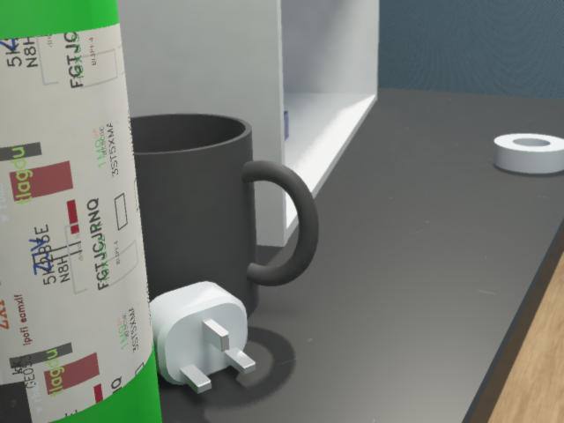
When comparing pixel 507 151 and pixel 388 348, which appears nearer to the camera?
pixel 388 348

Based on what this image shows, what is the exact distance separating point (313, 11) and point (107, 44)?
0.709m

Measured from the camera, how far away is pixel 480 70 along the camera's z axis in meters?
4.031

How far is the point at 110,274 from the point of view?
21.2cm

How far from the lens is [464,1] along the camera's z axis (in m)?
3.991

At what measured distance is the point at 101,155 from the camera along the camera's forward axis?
0.201 metres

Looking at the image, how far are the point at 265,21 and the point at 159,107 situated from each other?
8.8 cm

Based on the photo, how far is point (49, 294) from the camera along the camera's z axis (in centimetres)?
19.7

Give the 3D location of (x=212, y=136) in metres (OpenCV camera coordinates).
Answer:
(-0.038, -0.042, 0.373)

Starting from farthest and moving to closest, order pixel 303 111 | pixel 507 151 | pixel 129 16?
pixel 303 111 > pixel 507 151 > pixel 129 16

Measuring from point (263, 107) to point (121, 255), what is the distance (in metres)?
0.210

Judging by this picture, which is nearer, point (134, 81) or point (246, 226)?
point (246, 226)

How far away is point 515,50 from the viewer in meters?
3.839

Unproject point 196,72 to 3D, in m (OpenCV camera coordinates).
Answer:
(-0.052, -0.084, 0.410)

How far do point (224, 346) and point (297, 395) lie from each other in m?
0.038

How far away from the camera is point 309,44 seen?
0.886 meters

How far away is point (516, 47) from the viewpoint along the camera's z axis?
150.77 inches

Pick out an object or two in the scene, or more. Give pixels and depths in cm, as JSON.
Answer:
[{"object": "charger", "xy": [198, 333], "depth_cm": 28.8}]
